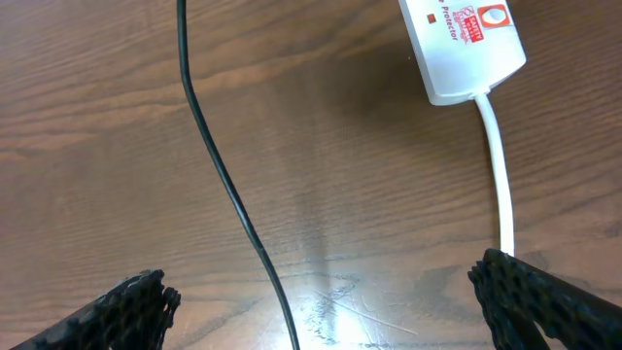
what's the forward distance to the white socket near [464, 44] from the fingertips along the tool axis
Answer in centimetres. 16.3 cm.
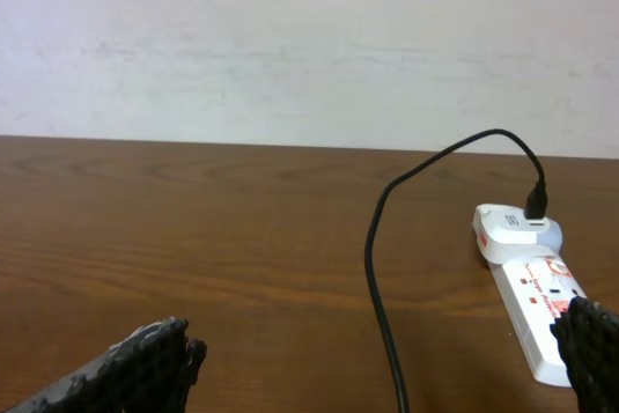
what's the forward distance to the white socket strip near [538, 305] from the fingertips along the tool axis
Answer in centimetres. 16.4 cm.
